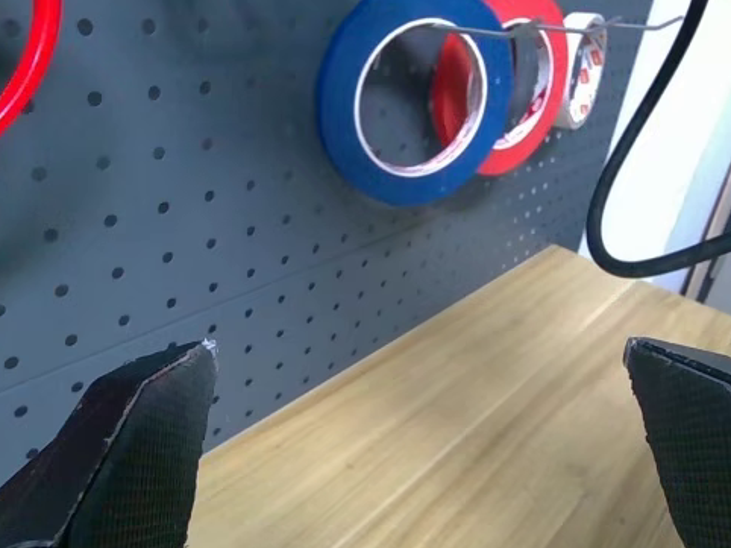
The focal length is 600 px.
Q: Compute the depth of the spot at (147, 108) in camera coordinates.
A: It's 25.7 cm away.
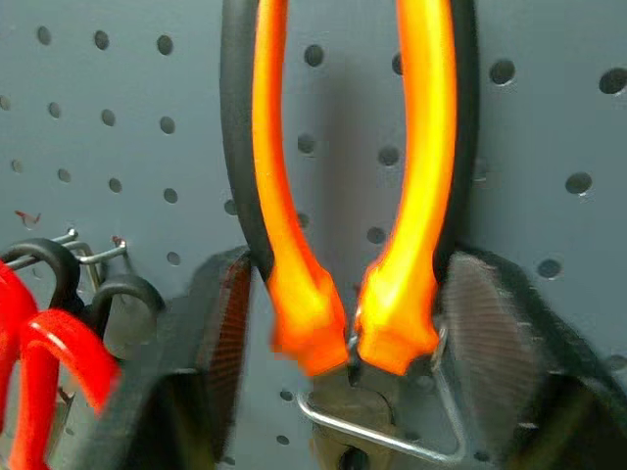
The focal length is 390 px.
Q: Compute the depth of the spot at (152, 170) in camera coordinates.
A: It's 13.5 cm away.
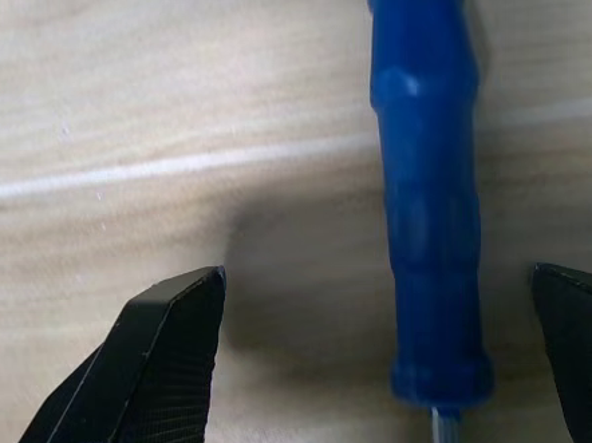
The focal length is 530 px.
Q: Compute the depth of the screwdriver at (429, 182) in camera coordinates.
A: It's 9.5 cm away.
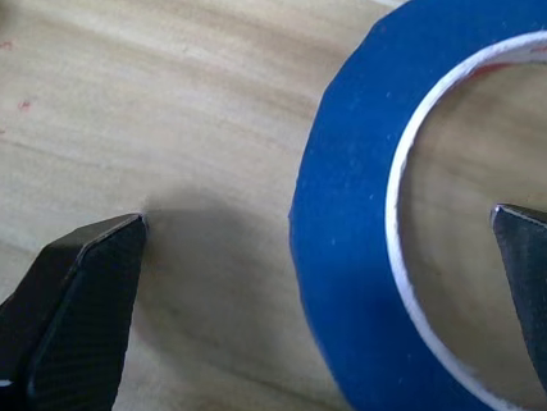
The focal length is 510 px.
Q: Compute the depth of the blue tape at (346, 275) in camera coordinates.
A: It's 9.7 cm away.
